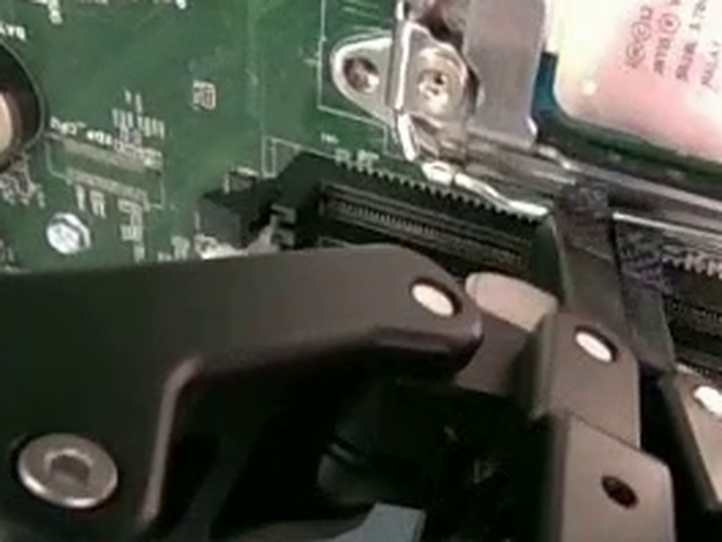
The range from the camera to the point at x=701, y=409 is 0.12 metres.
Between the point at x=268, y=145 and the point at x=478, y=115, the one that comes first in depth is the point at x=478, y=115.
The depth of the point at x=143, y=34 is 0.17 metres.
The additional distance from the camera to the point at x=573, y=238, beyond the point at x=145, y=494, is 0.07 metres.
